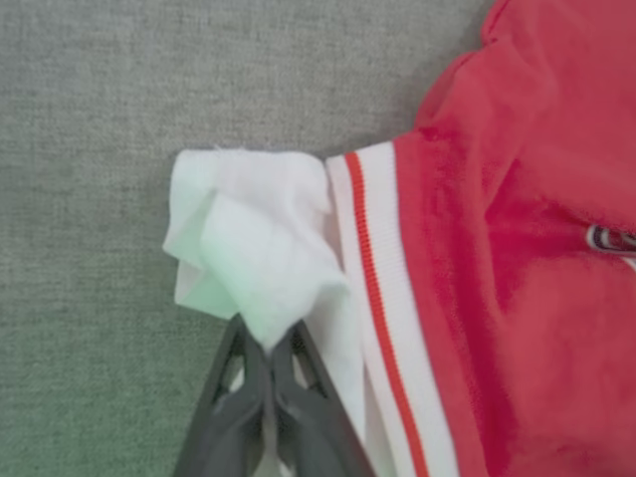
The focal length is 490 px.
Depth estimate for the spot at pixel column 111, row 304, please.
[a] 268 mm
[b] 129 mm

b

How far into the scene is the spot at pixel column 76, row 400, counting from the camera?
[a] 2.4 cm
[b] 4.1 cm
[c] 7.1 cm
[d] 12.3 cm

d

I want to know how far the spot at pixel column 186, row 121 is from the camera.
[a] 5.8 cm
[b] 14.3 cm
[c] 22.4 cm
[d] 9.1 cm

b

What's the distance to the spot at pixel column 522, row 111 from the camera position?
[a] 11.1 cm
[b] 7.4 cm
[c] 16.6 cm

c

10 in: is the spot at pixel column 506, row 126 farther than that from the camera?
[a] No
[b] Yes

a

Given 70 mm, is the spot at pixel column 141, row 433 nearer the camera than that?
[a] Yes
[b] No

b

